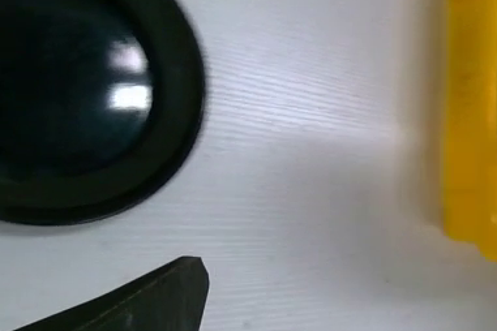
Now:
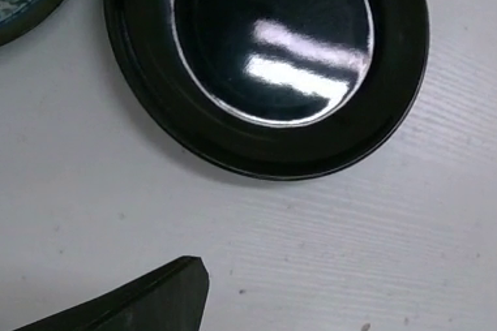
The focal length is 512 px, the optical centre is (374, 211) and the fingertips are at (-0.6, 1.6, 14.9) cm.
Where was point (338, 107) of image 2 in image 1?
[131, 144]
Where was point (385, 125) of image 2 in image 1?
[179, 152]
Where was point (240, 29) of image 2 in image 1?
[9, 89]
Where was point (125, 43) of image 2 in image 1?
out of view
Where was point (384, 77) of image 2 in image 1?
[169, 109]
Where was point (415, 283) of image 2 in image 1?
[248, 288]
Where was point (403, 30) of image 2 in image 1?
[179, 63]
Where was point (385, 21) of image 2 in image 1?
[158, 57]
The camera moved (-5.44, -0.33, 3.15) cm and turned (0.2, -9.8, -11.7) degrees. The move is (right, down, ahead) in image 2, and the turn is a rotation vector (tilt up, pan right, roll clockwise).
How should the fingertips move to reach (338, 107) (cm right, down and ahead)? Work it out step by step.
Match in image 1: (131, 144)
Lens distortion: small
Without the rotation = (131, 144) rotated by (-0.2, 9.8, 11.7) degrees = (248, 113)
Disparity in x = 248 - 338 = -90 px
Pixels from centre = 248 - 374 = -126 px
Depth = (focal length · move right - pixels from centre · move ahead) / disparity = (512 · (-5.44) - (-126) · 3.15) / (-90) = (-2785.28 - (-396.9)) / (-90) = -2388.38 / (-90) = 26.5 cm
Right of the camera = (x - centre x) · depth / focal length = (338 - 374) · 26.5 / 512 = -1.9 cm
Down from the camera = (y - centre y) · depth / focal length = (107 - 211) · 26.5 / 512 = -5.4 cm
Offset = (right, down, depth) - fingertips = (-1.9, -5.4, 26.5) - (-0.6, 1.6, 14.9) = (-1.3, -7.0, 11.6) cm
Between the fingers? no
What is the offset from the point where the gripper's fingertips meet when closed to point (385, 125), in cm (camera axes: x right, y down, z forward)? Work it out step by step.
Match in image 1: (179, 152)
Lens distortion: small
Without the rotation = (179, 152) rotated by (-0.2, 9.8, 11.7) degrees = (288, 129)
Disparity in x = 288 - 385 = -97 px
Pixels from centre = 288 - 374 = -86 px
Depth = (focal length · move right - pixels from centre · move ahead) / disparity = (512 · (-5.44) - (-86) · 3.15) / (-97) = (-2785.28 - (-270.9)) / (-97) = -2514.38 / (-97) = 25.9 cm
Right of the camera = (x - centre x) · depth / focal length = (385 - 374) · 25.9 / 512 = 0.6 cm
Down from the camera = (y - centre y) · depth / focal length = (125 - 211) · 25.9 / 512 = -4.4 cm
Offset = (right, down, depth) - fingertips = (0.6, -4.4, 25.9) - (-0.6, 1.6, 14.9) = (1.2, -6.0, 11.0) cm
Between the fingers? no
